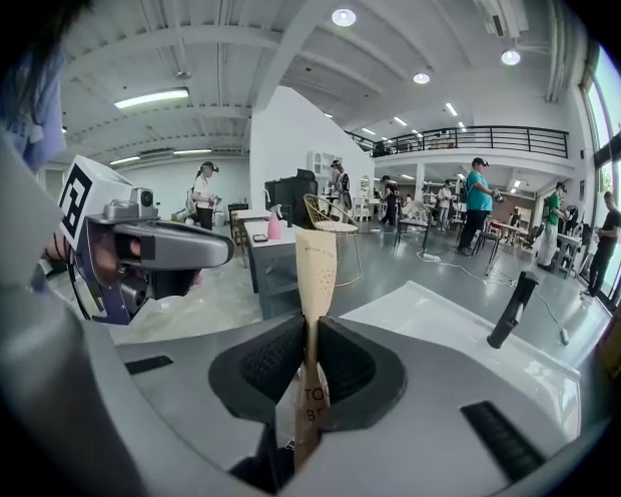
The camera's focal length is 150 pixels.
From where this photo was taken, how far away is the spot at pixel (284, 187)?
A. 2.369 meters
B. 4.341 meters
A. 2.369 meters
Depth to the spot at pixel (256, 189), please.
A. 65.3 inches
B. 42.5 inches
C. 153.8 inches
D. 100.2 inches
D. 100.2 inches
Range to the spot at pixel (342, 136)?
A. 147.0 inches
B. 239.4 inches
A. 147.0 inches
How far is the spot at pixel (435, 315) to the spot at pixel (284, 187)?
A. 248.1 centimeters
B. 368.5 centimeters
A. 248.1 centimeters
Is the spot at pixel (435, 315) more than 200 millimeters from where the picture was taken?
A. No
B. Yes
B. Yes
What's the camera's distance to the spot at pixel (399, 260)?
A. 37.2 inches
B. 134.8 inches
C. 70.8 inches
C. 70.8 inches
